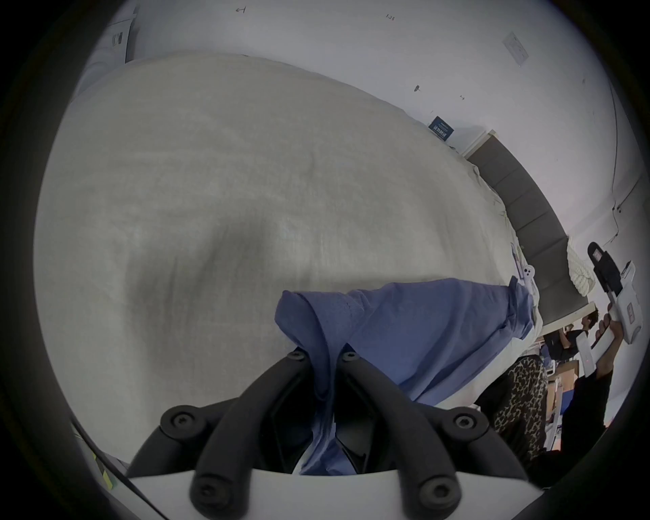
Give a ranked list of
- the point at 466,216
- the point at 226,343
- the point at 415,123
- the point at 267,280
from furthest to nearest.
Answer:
the point at 415,123, the point at 466,216, the point at 267,280, the point at 226,343

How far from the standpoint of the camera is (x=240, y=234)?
14.2 cm

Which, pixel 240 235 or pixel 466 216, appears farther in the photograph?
pixel 466 216

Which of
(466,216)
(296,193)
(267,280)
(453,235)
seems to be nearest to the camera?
(267,280)

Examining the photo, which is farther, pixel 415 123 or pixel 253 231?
pixel 415 123

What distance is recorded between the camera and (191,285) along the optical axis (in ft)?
0.365

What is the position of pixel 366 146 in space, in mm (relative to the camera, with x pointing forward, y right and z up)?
(298, 73, 203)

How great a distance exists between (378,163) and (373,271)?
0.672ft

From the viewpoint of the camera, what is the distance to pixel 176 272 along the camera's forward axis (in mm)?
109

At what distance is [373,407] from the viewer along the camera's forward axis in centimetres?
5.5

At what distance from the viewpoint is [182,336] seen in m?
0.096

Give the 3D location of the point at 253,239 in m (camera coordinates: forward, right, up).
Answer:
(0.145, -0.057, 0.017)

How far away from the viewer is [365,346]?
0.140 meters

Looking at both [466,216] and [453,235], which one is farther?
[466,216]

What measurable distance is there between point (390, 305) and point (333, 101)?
18.69 inches

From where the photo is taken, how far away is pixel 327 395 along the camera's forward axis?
0.085m

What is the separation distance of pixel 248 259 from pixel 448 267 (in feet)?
0.895

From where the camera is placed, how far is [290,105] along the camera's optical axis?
267 mm

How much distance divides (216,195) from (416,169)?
0.388 metres

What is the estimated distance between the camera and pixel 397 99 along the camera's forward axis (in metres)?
0.752

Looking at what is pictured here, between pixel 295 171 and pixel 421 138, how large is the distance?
24.90 inches

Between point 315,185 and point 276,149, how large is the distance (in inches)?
2.71

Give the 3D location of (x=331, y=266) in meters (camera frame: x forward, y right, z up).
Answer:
(0.167, 0.005, -0.005)
